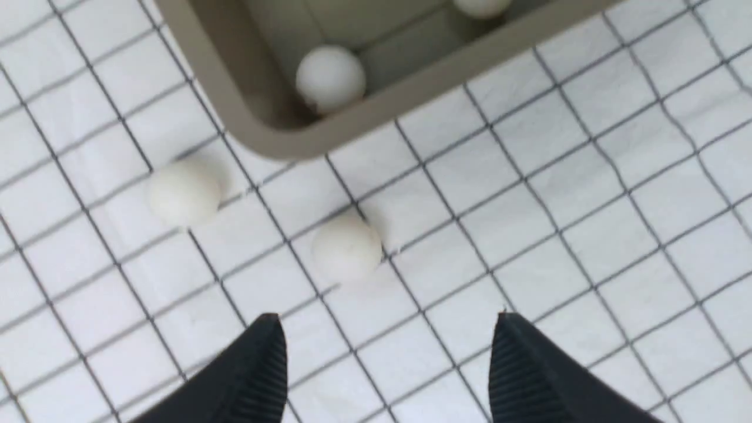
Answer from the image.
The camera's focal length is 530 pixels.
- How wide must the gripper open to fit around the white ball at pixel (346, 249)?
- 3.7 cm.
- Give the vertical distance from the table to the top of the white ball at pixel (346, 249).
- 3.5 cm.
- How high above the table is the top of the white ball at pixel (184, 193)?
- 3.4 cm.
